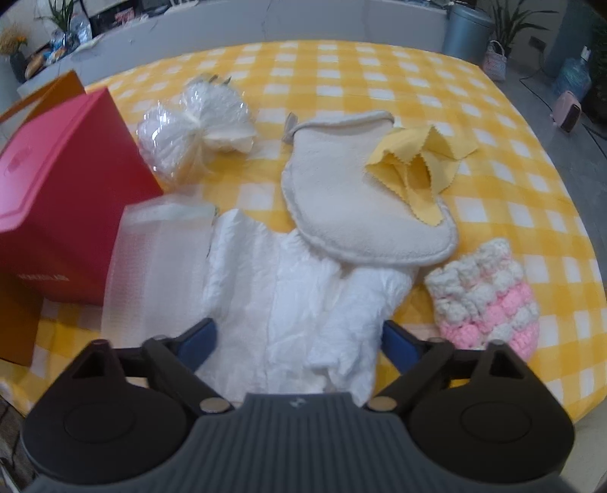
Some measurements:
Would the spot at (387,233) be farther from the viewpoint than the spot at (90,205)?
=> yes
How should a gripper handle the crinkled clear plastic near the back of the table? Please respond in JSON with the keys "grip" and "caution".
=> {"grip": "gentle pinch on a gathered part", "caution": "avoid tearing the thin plastic"}
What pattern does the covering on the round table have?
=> It has a yellow and white checked pattern.
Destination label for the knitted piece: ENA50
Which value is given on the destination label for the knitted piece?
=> ENA50
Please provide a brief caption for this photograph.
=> Assorted cloths and packaging on a table
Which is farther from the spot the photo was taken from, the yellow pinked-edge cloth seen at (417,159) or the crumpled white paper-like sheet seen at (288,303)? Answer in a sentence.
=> The yellow pinked-edge cloth is further away.
